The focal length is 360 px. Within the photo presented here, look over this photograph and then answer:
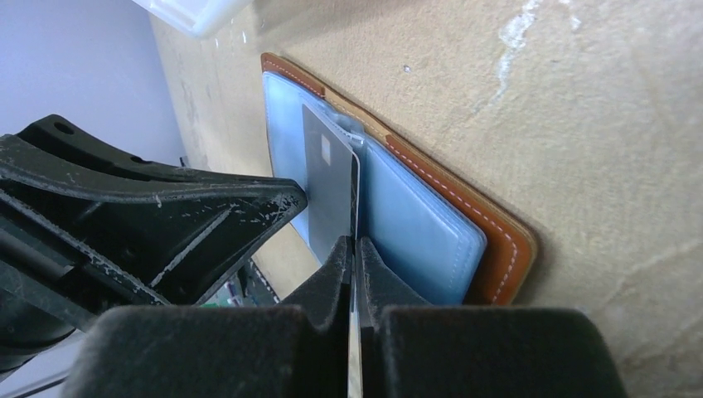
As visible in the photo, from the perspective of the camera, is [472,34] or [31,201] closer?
[472,34]

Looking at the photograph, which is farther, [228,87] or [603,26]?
[228,87]

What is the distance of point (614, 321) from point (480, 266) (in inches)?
1.28

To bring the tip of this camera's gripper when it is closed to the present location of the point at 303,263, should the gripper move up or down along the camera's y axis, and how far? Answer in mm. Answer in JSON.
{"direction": "down", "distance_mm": 25}

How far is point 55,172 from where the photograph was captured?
136 millimetres

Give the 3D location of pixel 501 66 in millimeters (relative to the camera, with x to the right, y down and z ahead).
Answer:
(32, -31, 81)

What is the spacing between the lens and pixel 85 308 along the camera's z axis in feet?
0.477

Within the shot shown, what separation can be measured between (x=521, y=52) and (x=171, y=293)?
170 mm

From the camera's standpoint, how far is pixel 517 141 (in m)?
0.083

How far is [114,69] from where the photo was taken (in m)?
0.608

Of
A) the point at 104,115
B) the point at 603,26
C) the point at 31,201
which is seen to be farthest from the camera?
the point at 104,115

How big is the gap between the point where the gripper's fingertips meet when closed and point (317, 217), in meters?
0.035

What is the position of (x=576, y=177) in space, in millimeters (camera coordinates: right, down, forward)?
(45, -6, 74)

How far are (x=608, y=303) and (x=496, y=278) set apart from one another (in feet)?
0.085

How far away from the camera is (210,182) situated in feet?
0.550

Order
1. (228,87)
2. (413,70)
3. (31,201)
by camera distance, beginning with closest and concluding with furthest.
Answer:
(413,70), (31,201), (228,87)

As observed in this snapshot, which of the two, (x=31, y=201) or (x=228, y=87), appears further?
(x=228, y=87)

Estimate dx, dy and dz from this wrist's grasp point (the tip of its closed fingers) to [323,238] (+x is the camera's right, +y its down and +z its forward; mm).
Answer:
(-15, 1, 28)

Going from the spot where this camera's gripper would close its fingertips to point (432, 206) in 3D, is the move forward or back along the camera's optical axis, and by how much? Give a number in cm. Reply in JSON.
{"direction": "back", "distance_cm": 4.5}

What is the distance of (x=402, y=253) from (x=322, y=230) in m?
0.062

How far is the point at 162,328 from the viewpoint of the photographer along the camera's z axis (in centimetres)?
3.3

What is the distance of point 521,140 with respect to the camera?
8.2 centimetres

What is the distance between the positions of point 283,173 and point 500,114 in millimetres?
137

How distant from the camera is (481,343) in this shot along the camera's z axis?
0.032 meters

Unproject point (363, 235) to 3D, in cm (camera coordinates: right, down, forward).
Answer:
(0.2, 1.3, 14.7)

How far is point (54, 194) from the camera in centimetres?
13.9

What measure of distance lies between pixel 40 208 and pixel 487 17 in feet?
0.539
